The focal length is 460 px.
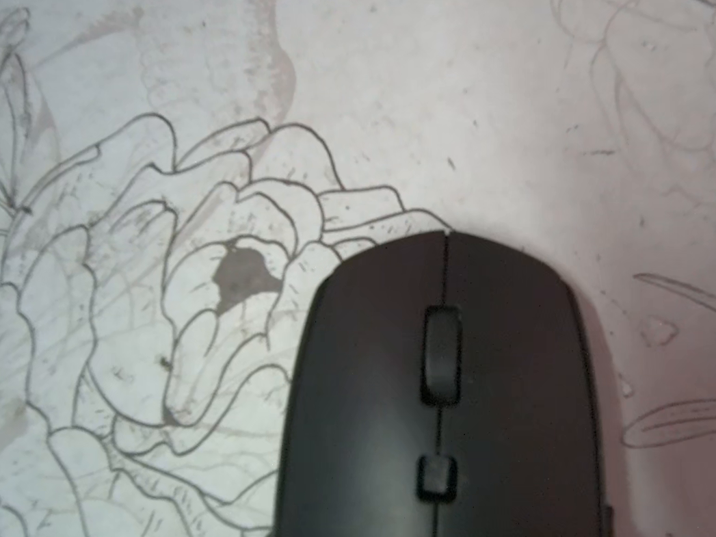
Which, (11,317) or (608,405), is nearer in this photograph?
(608,405)

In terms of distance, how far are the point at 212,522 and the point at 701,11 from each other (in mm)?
158

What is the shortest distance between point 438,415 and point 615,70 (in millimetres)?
86

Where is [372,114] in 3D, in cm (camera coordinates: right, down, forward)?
(0.5, -3.4, 11.3)

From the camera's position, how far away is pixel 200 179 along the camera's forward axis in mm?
119

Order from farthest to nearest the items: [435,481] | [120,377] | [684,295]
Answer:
[120,377] → [684,295] → [435,481]

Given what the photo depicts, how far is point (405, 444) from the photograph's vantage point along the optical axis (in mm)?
72

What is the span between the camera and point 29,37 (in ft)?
0.440

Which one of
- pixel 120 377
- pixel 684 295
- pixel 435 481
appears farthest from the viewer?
pixel 120 377

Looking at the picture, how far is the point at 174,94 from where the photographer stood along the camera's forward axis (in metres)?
0.124

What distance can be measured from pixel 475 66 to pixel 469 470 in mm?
85

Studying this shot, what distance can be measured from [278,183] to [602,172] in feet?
0.249

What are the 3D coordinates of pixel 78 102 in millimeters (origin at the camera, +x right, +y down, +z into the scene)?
(-67, -37, 129)

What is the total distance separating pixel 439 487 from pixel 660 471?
5.7cm

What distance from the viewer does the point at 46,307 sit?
0.403 ft

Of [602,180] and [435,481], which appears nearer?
[435,481]

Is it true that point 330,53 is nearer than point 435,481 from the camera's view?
No

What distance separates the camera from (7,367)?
123mm

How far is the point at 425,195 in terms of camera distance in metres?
0.107

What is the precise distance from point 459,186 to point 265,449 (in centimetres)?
7.1

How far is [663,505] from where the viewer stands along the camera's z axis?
3.43 inches

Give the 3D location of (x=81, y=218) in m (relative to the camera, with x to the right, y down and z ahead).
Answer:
(-0.065, -0.011, 0.124)

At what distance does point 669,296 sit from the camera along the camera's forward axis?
0.092 m
